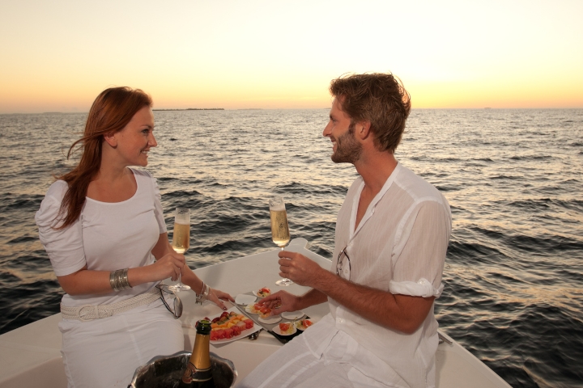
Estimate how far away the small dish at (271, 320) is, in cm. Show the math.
Edges: (257, 320), (282, 318)
Physical size ≈ 17.4 cm
Size in pixels = sqrt((282 - 257)^2 + (320 - 318)^2) = 25 px
Focal length ≈ 430 px
Distance from the camera = focal length * physical size / size in pixels = 430 * 17.4 / 25 = 299.3 cm
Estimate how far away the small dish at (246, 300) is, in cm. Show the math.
Edges: (234, 299), (257, 299)
Physical size ≈ 17.8 cm
Size in pixels = 257 - 234 = 23 px
Distance from the camera = focal length * physical size / size in pixels = 430 * 17.8 / 23 = 332.8 cm
